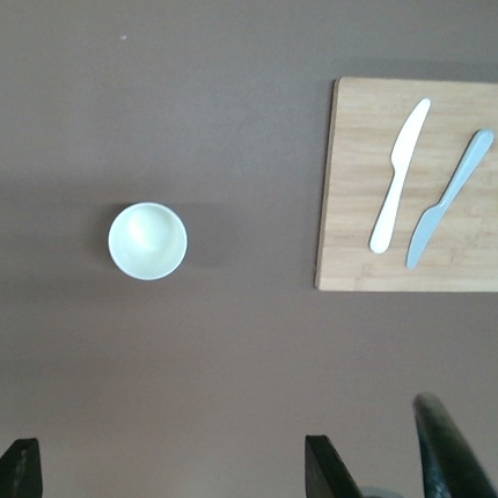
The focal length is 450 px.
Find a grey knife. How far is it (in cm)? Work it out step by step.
Position in the image: (481, 141)
Edges: (406, 260), (487, 130)
Size in the image = sqrt((487 - 406)**2 + (260 - 130)**2) = 153 px
Physical size ~ 16.6 cm
Depth = focal length * physical size / size in the image = 450 * 16.6 / 153 = 48.8 cm
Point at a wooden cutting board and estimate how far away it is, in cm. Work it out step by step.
Position in the image: (475, 251)
Edges: (442, 289), (444, 82)
Size in the image = sqrt((444 - 442)**2 + (289 - 82)**2) = 207 px
Physical size ~ 23.8 cm
Depth = focal length * physical size / size in the image = 450 * 23.8 / 207 = 51.7 cm
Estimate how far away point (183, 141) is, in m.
0.492
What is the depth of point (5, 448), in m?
0.574
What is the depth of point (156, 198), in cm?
50.6
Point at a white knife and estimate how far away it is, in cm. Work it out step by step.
Position in the image: (403, 147)
Edges: (375, 251), (418, 103)
Size in the image = sqrt((418 - 375)**2 + (251 - 103)**2) = 154 px
Physical size ~ 16.7 cm
Depth = focal length * physical size / size in the image = 450 * 16.7 / 154 = 48.8 cm
